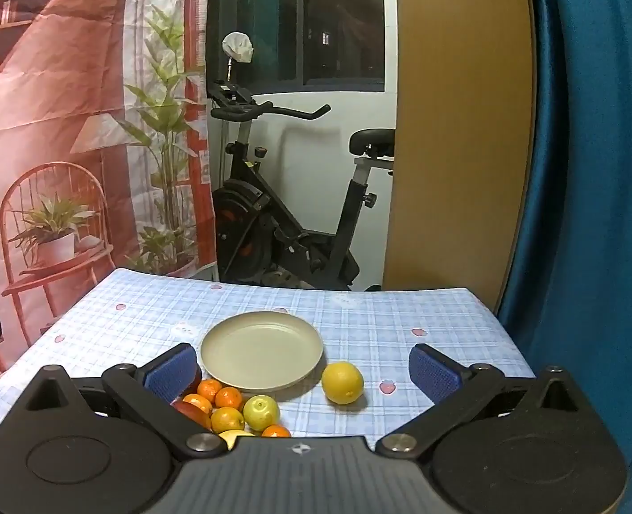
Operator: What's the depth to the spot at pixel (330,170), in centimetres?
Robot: ~151 cm
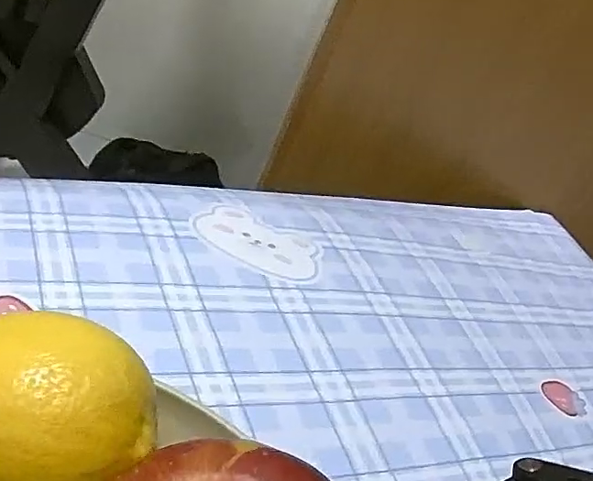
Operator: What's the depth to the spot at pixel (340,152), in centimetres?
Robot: ~54 cm
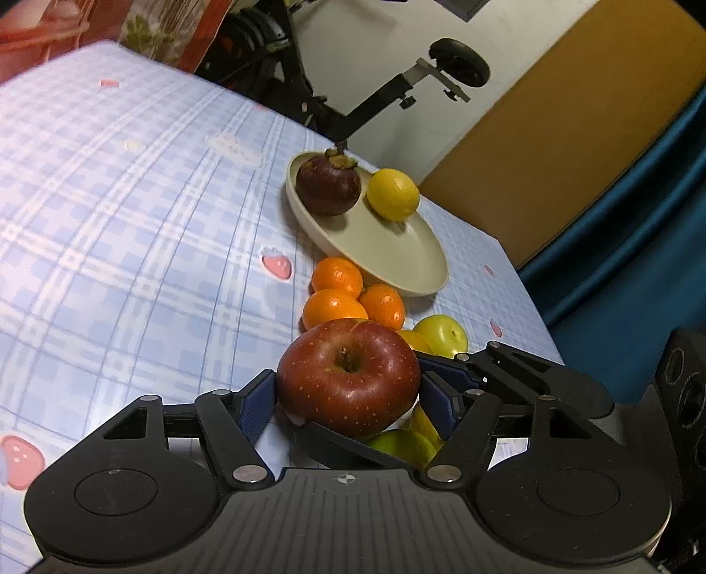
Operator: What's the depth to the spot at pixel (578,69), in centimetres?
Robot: ~44 cm
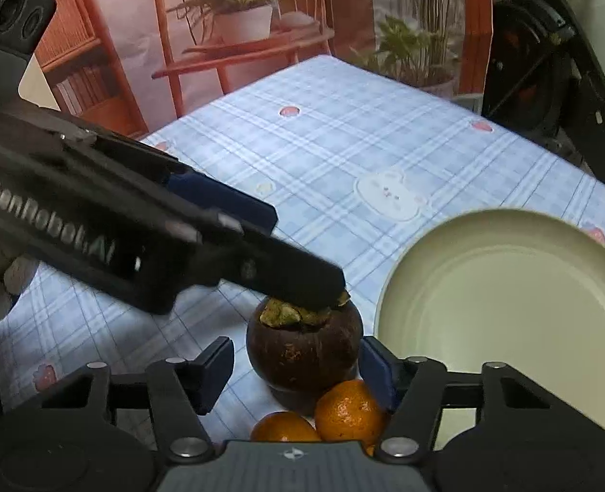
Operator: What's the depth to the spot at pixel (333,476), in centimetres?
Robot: ~5 cm
